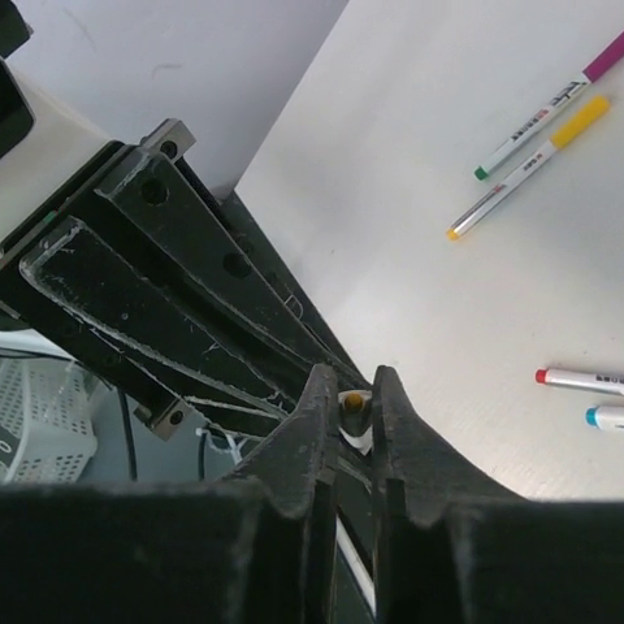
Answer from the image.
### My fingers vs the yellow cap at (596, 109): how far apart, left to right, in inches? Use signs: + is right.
6.2

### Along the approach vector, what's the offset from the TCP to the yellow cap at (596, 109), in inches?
10.2

